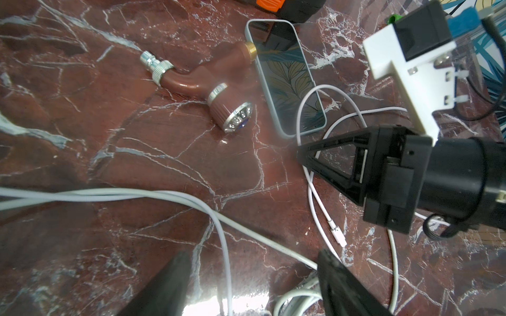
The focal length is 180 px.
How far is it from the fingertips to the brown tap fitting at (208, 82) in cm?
14.6 cm
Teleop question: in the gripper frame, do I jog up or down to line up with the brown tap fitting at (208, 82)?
up
